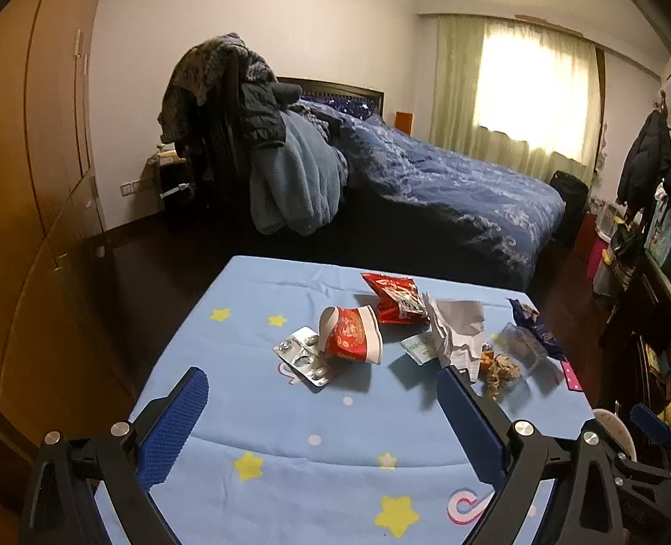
**Question:** Which of the red paper cup at pixel x=351, y=336 and the desk at pixel x=280, y=473 is at the greater distance from the camera? Tell me briefly.
**Answer:** That would be the red paper cup.

**Question:** please estimate depth for the surface at x=544, y=415
(Unit: centimetres) Tell me briefly.
**Answer:** Its depth is about 23.9 centimeters.

**Question:** Is the surface at x=519, y=92 or the blister pack at pixel x=305, y=360 the nearer one? Tell me briefly.
**Answer:** The blister pack at pixel x=305, y=360 is nearer the lens.

**Question:** Nearer to camera: the surface at x=199, y=238, or the surface at x=246, y=428? Tell me briefly.
**Answer:** the surface at x=246, y=428

**Question:** Do you think the surface at x=505, y=136 or the surface at x=438, y=96 is closer to the camera? Tell me briefly.
**Answer:** It looks like the surface at x=505, y=136 is nearer.

**Question:** Does the gap between the lens and the surface at x=448, y=82 exceed 560 centimeters? (yes/no)
**Answer:** no

**Question:** What's the spatial distance between the blister pack at pixel x=305, y=360 and the red paper cup at pixel x=351, y=336? (Unit: centimetres) Tell me briefly.
**Answer:** It comes to 5.8 centimeters.

**Question:** Measure the straight-line distance from the surface at x=505, y=136 to the desk at pixel x=280, y=473. (Unit: centimetres) Tell me briefly.
**Answer:** It's about 349.5 centimeters.

